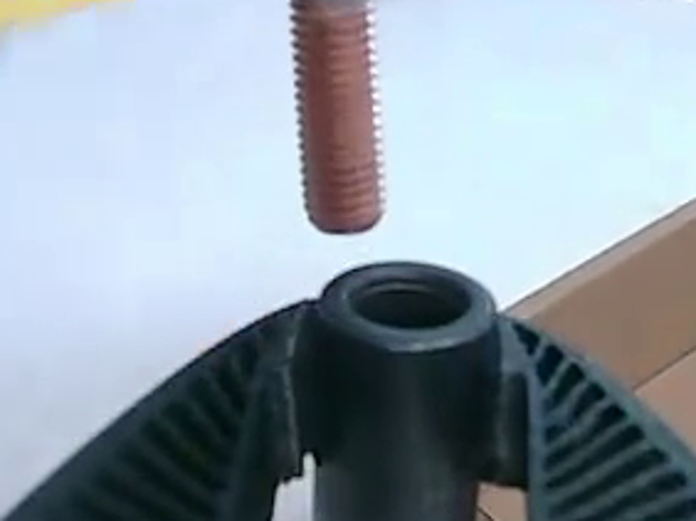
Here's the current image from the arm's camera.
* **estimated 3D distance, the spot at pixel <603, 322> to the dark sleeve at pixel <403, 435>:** 7.2 in.
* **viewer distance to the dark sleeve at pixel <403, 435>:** 4.8 in.
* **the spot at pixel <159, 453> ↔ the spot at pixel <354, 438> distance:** 1.0 in.
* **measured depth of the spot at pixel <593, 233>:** 14.7 in.
